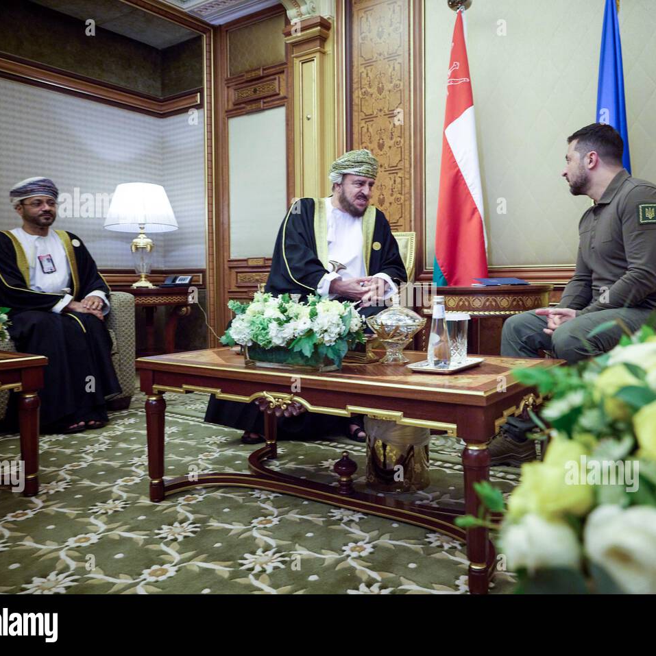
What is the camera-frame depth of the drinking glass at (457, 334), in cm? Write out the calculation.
Edges: (457, 311), (457, 364)
True span across the view: about 18.9 cm
Span in pixels = 364 - 311 = 53 px
Focal length: about 560 px
Distance = focal length * true span / span in pixels = 560 * 18.9 / 53 = 199.7 cm
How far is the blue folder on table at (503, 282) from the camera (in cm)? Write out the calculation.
Edges: (472, 283), (529, 283)
True span across the view: about 39.2 cm
Span in pixels = 529 - 472 = 57 px
Distance = focal length * true span / span in pixels = 560 * 39.2 / 57 = 385.1 cm
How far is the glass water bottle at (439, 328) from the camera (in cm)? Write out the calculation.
Edges: (438, 296), (438, 368)
True span across the view: about 26.0 cm
Span in pixels = 368 - 296 = 72 px
Distance = focal length * true span / span in pixels = 560 * 26.0 / 72 = 202.2 cm
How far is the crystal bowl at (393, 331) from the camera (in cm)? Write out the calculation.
Edges: (396, 305), (396, 363)
True span across the view: about 22.9 cm
Span in pixels = 363 - 305 = 58 px
Distance = focal length * true span / span in pixels = 560 * 22.9 / 58 = 221.1 cm
